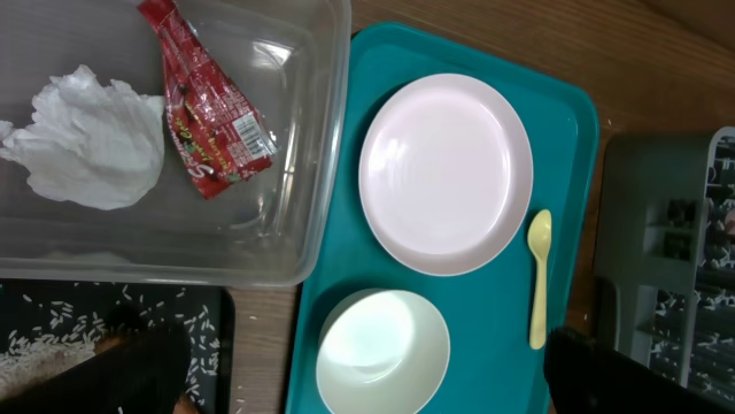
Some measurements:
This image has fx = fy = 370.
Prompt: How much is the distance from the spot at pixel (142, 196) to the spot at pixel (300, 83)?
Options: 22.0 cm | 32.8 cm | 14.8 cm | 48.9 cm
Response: 14.8 cm

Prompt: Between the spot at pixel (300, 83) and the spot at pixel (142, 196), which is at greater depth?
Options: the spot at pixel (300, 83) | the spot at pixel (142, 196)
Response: the spot at pixel (300, 83)

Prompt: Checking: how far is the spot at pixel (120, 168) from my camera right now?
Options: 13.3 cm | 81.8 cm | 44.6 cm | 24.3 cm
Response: 24.3 cm

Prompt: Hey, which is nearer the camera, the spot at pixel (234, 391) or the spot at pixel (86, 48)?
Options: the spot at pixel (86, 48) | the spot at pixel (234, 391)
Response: the spot at pixel (86, 48)

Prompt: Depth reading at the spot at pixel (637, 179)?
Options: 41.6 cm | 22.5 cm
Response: 41.6 cm

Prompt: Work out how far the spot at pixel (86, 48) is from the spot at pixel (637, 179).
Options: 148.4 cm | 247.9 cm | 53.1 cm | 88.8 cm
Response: 53.1 cm

